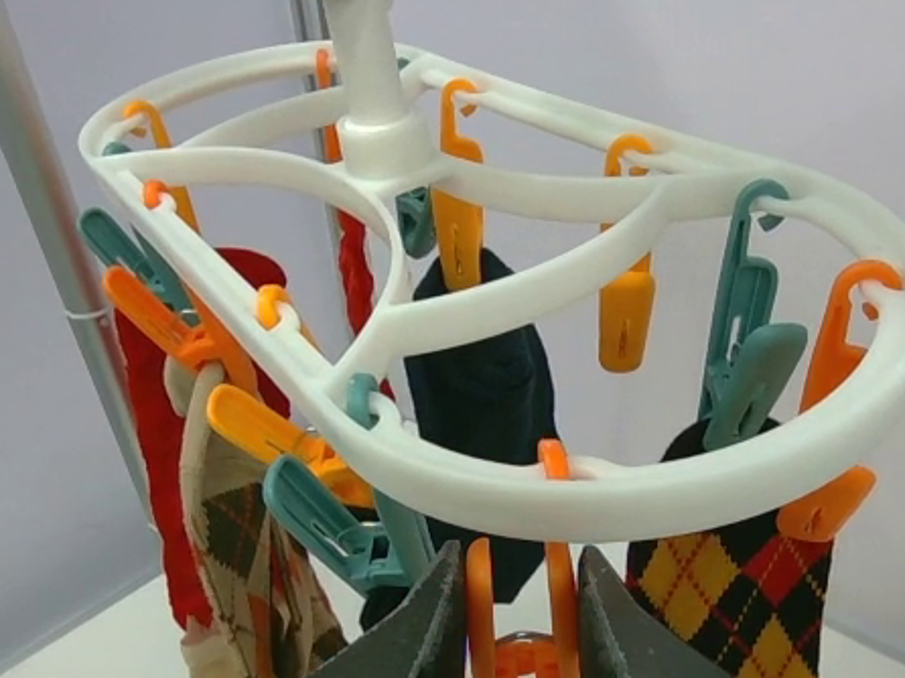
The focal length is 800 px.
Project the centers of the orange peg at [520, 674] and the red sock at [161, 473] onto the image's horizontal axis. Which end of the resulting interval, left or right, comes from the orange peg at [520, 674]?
right
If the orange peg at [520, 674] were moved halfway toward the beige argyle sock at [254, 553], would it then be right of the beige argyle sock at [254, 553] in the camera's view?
yes
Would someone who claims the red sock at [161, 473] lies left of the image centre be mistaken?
no
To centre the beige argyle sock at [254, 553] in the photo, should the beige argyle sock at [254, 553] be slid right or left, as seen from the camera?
right
